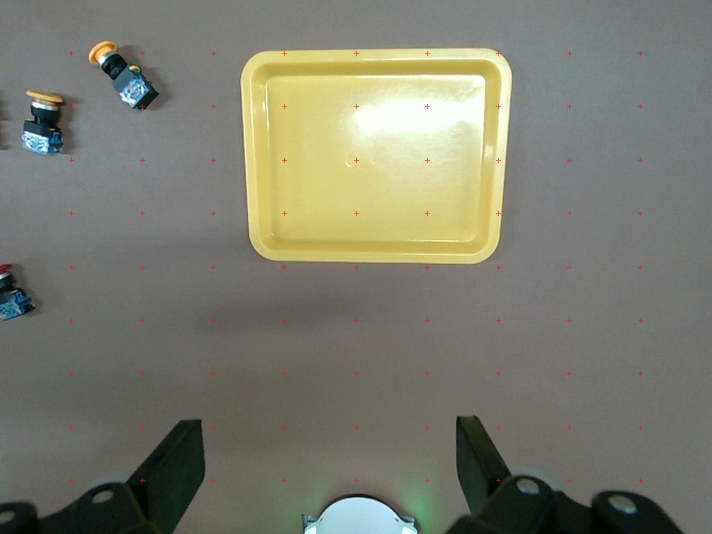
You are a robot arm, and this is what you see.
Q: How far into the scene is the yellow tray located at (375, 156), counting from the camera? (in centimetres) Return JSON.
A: {"estimate_cm": 57.2}
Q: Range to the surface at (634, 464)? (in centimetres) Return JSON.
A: {"estimate_cm": 65.3}
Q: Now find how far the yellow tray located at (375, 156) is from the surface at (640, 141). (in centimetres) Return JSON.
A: {"estimate_cm": 33.7}
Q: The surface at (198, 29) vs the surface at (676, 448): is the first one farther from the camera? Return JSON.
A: {"estimate": false}
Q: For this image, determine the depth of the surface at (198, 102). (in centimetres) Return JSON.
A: {"estimate_cm": 57.2}
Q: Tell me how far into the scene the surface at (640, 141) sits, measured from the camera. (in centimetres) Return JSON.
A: {"estimate_cm": 54.2}
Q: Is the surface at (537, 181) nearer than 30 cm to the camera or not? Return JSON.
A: {"estimate": false}
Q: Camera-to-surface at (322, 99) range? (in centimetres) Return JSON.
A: {"estimate_cm": 56.0}
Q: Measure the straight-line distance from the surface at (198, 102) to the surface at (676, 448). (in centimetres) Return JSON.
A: {"estimate_cm": 85.3}
